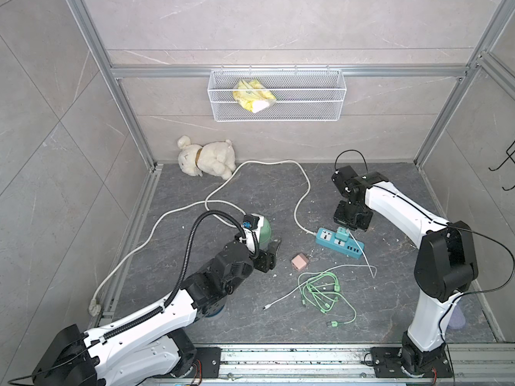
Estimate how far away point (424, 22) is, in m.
0.842
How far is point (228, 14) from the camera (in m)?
0.817
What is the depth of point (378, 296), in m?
0.872
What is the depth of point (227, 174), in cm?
115.4
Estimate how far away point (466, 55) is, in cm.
91.9
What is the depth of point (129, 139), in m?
1.094
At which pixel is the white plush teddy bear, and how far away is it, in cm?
(213, 158), 112.3 cm
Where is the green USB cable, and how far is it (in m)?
(319, 291), 0.822 m
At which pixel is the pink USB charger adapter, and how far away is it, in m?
(299, 262), 0.920 m
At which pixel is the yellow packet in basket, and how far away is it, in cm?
(252, 95), 86.6 cm
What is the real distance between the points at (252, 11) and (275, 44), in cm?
11.7
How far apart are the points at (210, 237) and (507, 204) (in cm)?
93.7
